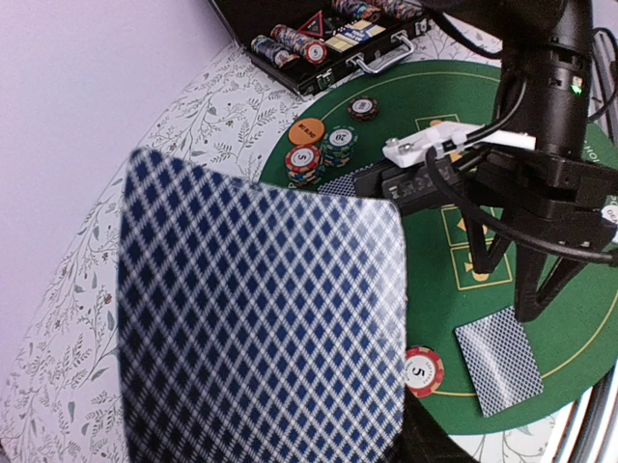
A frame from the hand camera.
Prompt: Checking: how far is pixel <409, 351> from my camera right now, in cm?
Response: 23.6 cm

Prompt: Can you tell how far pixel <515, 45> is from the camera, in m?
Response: 0.122 m

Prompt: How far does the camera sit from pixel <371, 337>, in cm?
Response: 6.5 cm

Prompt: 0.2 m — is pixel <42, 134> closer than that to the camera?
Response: no

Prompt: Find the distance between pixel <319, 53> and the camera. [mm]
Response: 483 mm

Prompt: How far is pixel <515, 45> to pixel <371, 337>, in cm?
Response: 15.3 cm

